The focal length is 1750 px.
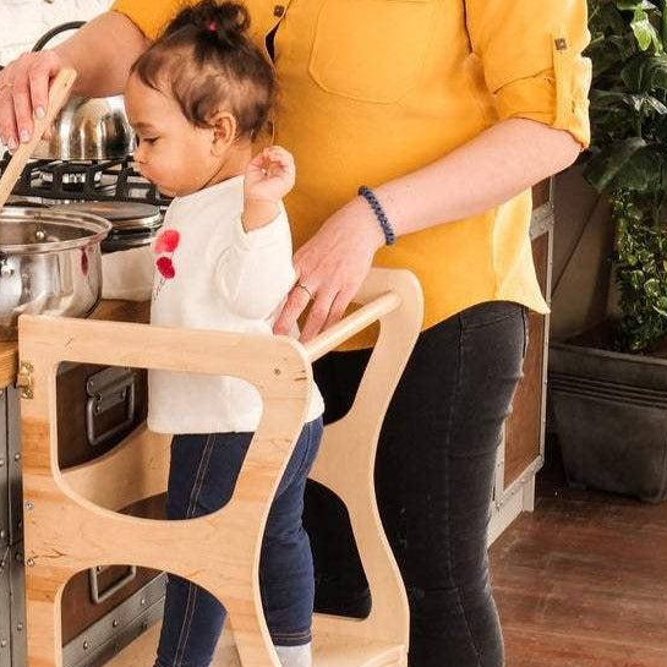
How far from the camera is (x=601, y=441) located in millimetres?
4235

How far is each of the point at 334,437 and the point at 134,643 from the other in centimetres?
36

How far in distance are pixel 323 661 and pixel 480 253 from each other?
51 cm

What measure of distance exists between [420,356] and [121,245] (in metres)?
0.39

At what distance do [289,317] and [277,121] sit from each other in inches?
11.6

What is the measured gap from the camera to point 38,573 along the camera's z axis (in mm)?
1824

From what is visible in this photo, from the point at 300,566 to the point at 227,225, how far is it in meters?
0.41

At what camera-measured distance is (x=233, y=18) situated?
6.36ft

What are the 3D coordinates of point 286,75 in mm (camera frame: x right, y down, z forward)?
(-54, -303, 2045)

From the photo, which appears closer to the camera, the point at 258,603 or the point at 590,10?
the point at 258,603

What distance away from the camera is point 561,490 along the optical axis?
4.31 meters

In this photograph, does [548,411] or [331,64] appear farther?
[548,411]

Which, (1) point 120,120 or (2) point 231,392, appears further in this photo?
(1) point 120,120

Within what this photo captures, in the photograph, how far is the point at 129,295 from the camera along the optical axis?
81.7 inches

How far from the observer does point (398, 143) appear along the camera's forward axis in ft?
6.62

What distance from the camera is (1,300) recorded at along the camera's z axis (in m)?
1.78

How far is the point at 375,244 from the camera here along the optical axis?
190 cm

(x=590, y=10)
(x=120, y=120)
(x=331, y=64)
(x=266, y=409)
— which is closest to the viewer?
(x=266, y=409)

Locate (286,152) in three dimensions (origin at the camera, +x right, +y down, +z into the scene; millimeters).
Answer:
(-48, -187, 1803)

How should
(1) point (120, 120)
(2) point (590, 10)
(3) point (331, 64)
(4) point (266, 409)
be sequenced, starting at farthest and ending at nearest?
(2) point (590, 10), (1) point (120, 120), (3) point (331, 64), (4) point (266, 409)

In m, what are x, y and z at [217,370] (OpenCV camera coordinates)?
(-0.11, 0.03, 1.66)

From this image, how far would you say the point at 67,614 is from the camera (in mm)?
2010

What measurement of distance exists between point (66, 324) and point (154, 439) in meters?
0.34
